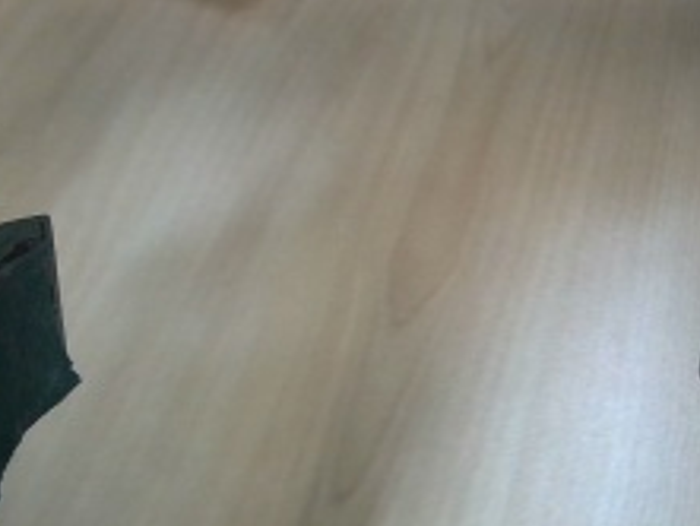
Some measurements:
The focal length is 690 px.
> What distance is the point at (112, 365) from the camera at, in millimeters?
The camera is 220 millimeters from the point at (112, 365).
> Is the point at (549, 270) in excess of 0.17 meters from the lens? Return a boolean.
True
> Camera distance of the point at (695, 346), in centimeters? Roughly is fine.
Roughly 23 centimeters.
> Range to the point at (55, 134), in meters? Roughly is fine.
It's roughly 0.26 meters from the lens.
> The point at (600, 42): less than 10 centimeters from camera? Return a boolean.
False
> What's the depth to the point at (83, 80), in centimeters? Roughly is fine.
That's 27 centimeters.
